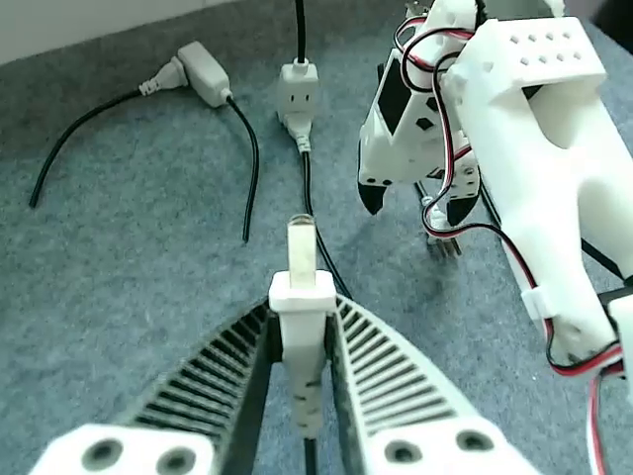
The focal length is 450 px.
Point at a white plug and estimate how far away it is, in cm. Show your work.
Pixel: (298, 88)
Opposite edges: (296, 140), (299, 62)
Size in the image = sqrt((299 - 296)^2 + (140 - 62)^2) = 78 px
True size ≈ 5.9 cm
Distance = focal length * true size / size in the image = 450 * 5.9 / 78 = 34.0 cm
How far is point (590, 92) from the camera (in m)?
0.175
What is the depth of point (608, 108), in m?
0.463
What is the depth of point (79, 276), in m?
0.287
